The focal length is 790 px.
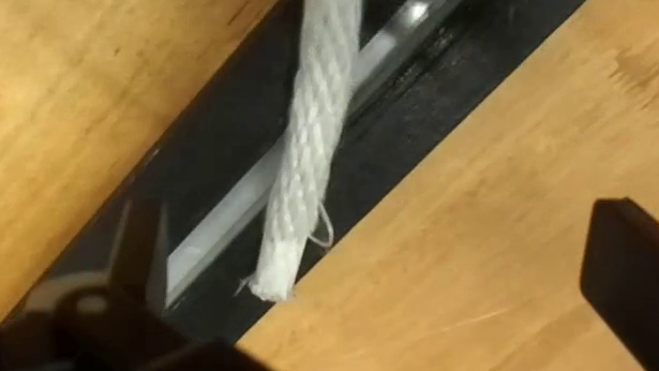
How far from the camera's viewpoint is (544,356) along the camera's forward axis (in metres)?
0.37

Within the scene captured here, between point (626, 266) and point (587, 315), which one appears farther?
point (587, 315)

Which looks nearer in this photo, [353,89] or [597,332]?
[353,89]

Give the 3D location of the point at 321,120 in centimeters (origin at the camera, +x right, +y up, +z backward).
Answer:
(-0.3, 2.0, -23.9)

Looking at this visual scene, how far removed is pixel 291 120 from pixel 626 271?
11.6 centimetres

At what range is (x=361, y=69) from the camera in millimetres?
246

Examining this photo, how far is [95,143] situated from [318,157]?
4.33 inches

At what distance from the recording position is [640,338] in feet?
0.49

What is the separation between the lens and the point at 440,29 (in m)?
0.24

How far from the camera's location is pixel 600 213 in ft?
0.53

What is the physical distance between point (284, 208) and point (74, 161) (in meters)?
0.11

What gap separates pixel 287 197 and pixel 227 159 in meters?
0.02

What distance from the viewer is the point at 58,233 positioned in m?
0.32

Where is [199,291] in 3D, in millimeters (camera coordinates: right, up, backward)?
(-45, -37, -273)

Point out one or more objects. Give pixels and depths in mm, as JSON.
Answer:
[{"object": "grooved board", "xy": [510, 10], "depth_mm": 242}]

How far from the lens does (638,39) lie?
0.31 m

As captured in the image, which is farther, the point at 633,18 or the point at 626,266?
the point at 633,18

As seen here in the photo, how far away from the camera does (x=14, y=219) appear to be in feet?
1.04
